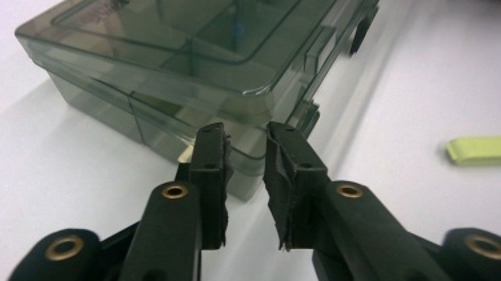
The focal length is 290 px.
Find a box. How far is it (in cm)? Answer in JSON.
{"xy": [164, 60], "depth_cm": 13.3}
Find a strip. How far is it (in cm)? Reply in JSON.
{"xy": [477, 151], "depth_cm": 15.6}
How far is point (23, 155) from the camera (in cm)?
15.5
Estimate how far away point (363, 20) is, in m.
0.190
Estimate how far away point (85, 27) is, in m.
0.146
